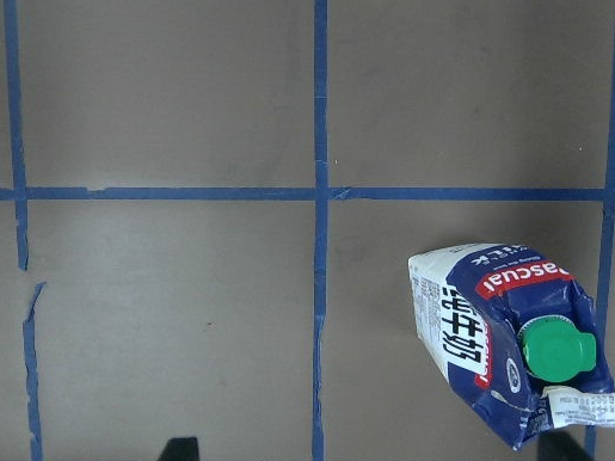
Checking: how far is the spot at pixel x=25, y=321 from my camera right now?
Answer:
Maybe 47.1 centimeters.
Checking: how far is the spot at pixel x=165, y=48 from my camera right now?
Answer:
Maybe 44.4 centimeters.
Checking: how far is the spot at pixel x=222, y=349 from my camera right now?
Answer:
Maybe 47.1 centimeters.
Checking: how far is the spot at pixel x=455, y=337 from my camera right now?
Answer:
Maybe 34.7 centimeters.
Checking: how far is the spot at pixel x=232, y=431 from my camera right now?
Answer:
Maybe 47.9 centimeters.
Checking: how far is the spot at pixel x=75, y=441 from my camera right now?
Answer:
Maybe 48.3 centimeters.
